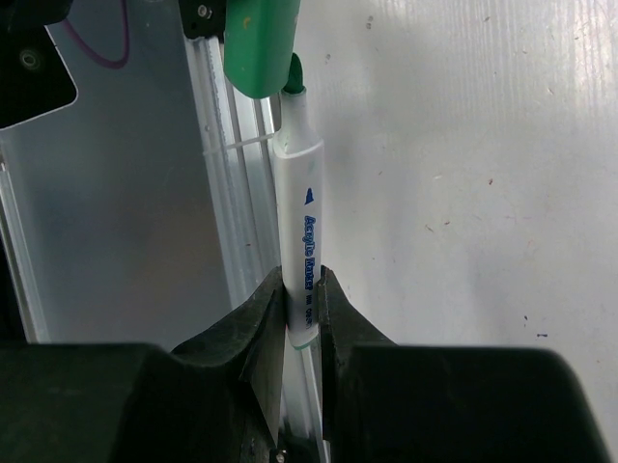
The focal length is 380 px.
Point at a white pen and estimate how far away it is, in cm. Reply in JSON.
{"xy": [296, 145], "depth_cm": 8.6}
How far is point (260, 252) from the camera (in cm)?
37.5
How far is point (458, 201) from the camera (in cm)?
28.0
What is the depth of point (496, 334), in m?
0.283
